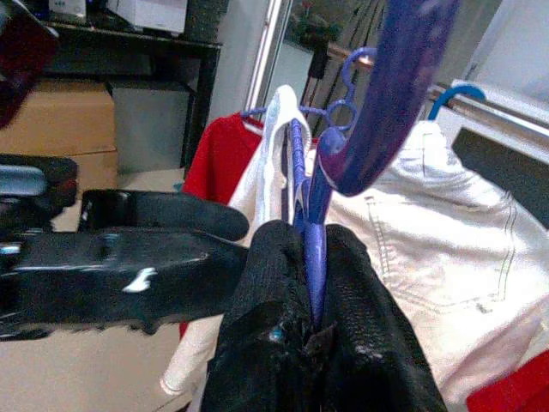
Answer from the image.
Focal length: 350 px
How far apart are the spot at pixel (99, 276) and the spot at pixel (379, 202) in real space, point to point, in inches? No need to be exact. 12 in
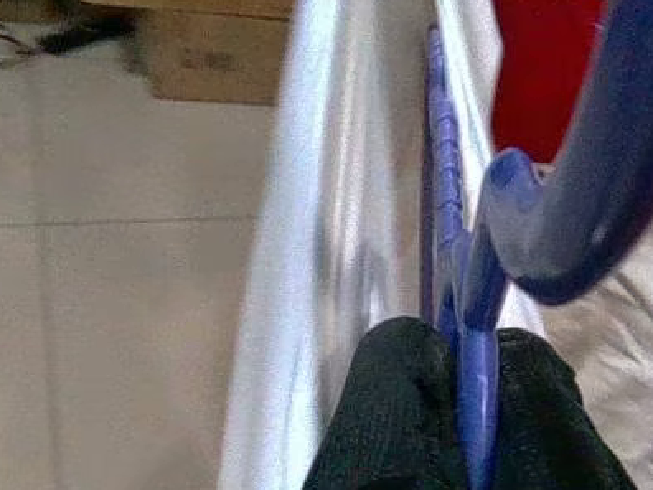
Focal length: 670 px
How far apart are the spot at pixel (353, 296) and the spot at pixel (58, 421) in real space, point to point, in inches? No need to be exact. 35 in
